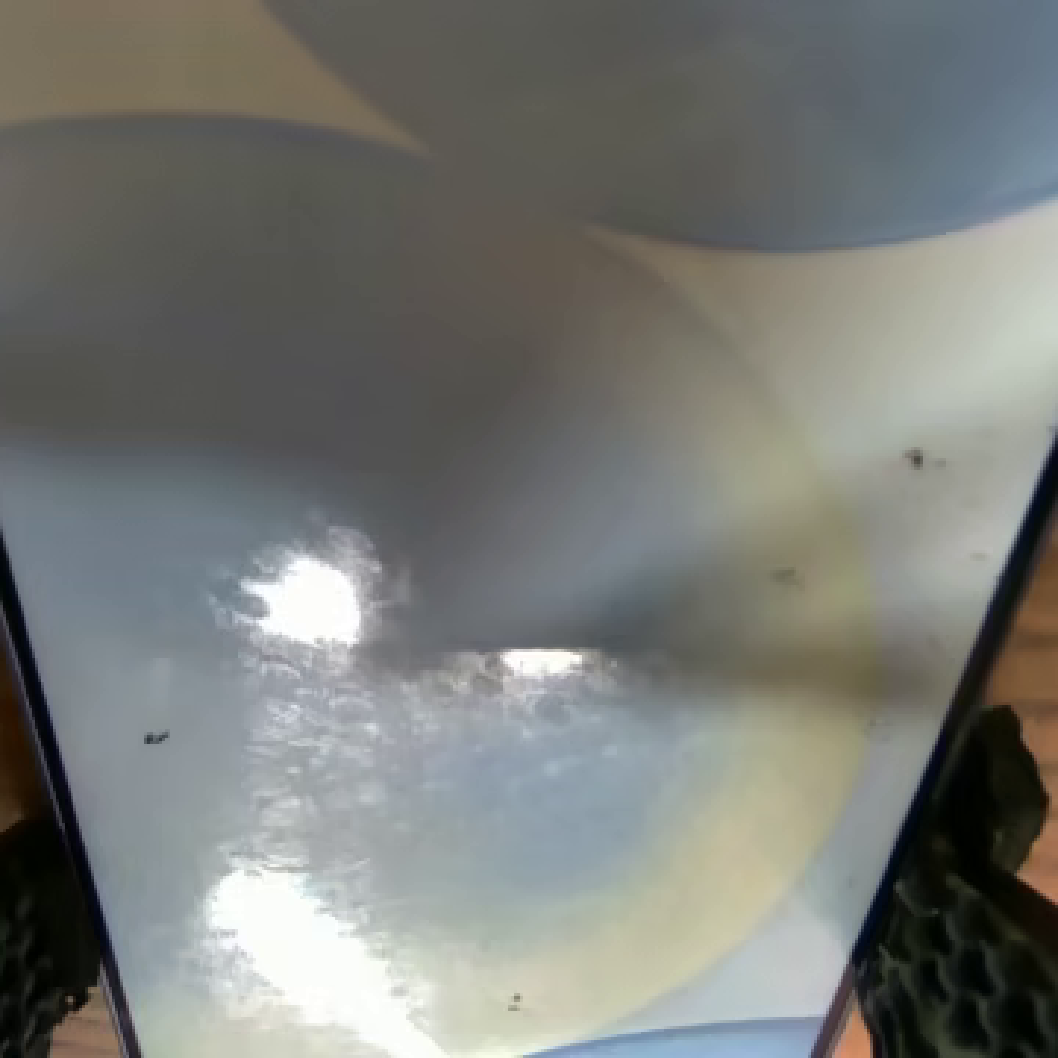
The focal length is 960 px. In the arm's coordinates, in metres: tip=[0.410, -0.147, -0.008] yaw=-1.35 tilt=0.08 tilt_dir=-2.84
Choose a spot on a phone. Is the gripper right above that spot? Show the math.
Phone: at (524, 339)
Where the gripper would land: (423, 862)
Offset right in the image ≈ 0.007 m
Offset up in the image ≈ 0.055 m
Image right, in the arm's axes = (cos(yaw), sin(yaw)) = (cos(-1.35), sin(-1.35)) = (0.219, -0.976)
Image up, in the arm's axes = (-sin(yaw), cos(yaw)) = (0.976, 0.219)
Move = offset right × image right + offset up × image up = 0.007 × (0.219, -0.976) + 0.055 × (0.976, 0.219) = (0.055, 0.005) m
Goal = tip + move = (0.410, -0.147) + (0.055, 0.005) = (0.465, -0.142) m
Length of the move = √(0.055² + 0.005²) = 0.055 m
Lined up (within 0.02 m)? 0.055 ≥ 0.02, so no
